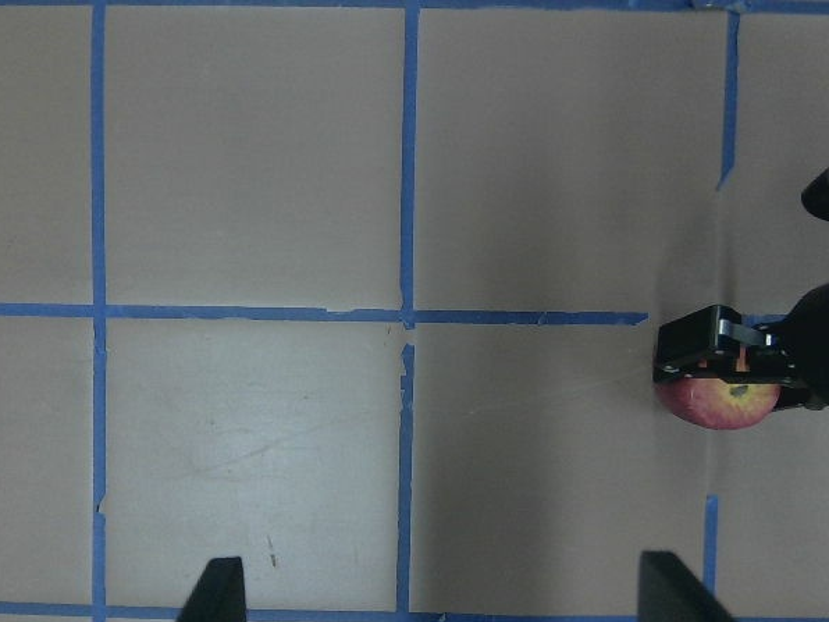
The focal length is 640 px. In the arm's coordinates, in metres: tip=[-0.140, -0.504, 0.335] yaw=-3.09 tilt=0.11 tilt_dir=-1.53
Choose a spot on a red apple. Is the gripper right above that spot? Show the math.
Red apple: at (707, 402)
Spot straight below the gripper: (407, 410)
Offset right in the image ≈ 0.202 m
Offset up in the image ≈ 0.008 m
Image right, in the arm's axes = (cos(yaw), sin(yaw)) = (cos(-3.09), sin(-3.09)) = (-0.999, -0.052)
Image up, in the arm's axes = (-sin(yaw), cos(yaw)) = (0.052, -0.999)
Move = offset right × image right + offset up × image up = 0.202 × (-0.999, -0.052) + 0.008 × (0.052, -0.999) = (-0.201, -0.018) m
New position = tip + move = (-0.140, -0.504) + (-0.201, -0.018) = (-0.341, -0.522) m
Distance to move = √((-0.201)² + (-0.018)²) = 0.202 m
Lined up (within 0.02 m)? 0.202 ≥ 0.02, so no
